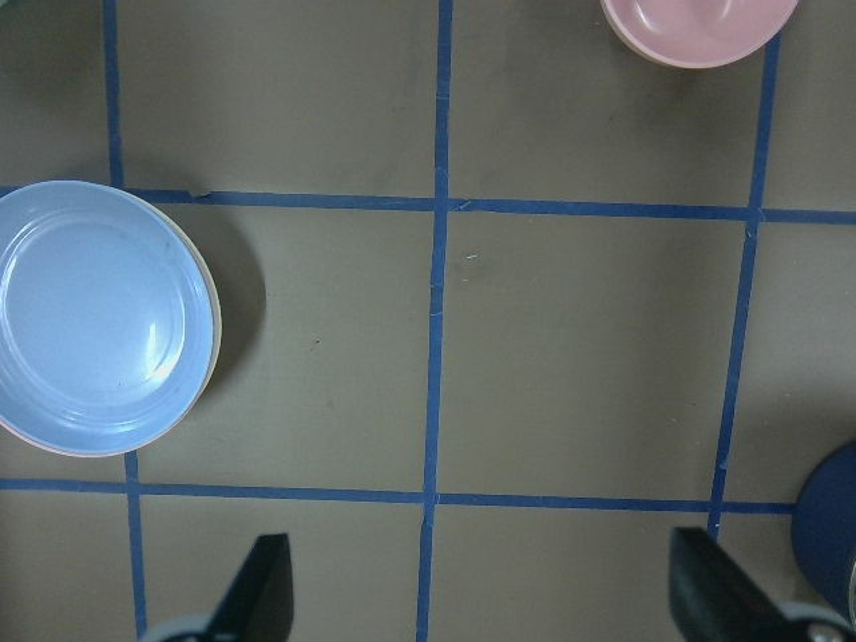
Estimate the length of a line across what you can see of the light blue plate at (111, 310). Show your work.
Actual size ≈ 19.7 cm
Edge pixels: (109, 187), (109, 454)
Size in pixels = 454 − 187 = 267 px
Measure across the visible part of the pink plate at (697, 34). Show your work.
Actual size ≈ 10.3 cm
Edge pixels: (618, 34), (775, 34)
Size in pixels = 775 − 618 = 157 px
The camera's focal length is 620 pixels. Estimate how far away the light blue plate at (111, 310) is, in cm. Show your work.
Distance = focal length × actual size / size in pixels = 620 × 19.7 / 267 = 45.7 cm
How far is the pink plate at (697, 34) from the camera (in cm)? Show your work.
Distance = focal length × actual size / size in pixels = 620 × 10.3 / 157 = 40.7 cm
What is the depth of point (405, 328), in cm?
49.0
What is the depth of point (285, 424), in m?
0.506
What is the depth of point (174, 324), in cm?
48.0
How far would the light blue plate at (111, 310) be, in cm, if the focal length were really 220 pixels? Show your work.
Distance = focal length × actual size / size in pixels = 220 × 19.7 / 267 = 16.2 cm
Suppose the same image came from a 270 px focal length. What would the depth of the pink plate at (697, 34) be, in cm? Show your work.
Distance = focal length × actual size / size in pixels = 270 × 10.3 / 157 = 17.7 cm
